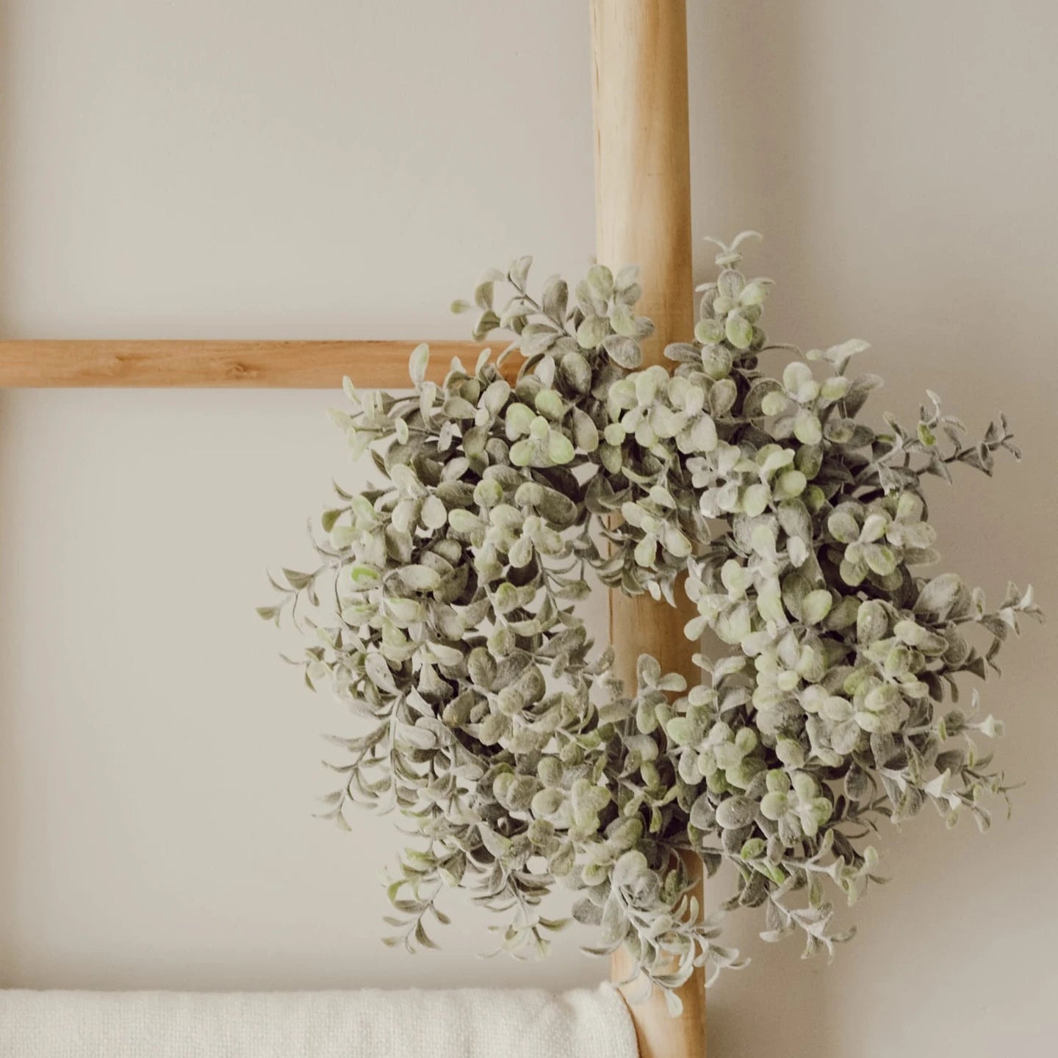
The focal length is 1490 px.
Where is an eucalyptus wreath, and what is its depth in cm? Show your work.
Pixel: (636, 524)
Edges: (334, 502), (1001, 772)
Size in pixels = √((1001 - 334)² + (772 - 502)²) = 720 px
Actual size ≈ 32.0 cm
Distance from the camera = focal length × actual size / size in pixels = 1490 × 32.0 / 720 = 66.2 cm
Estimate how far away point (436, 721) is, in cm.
65.5
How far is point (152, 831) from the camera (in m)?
0.798
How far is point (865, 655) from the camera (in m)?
0.641
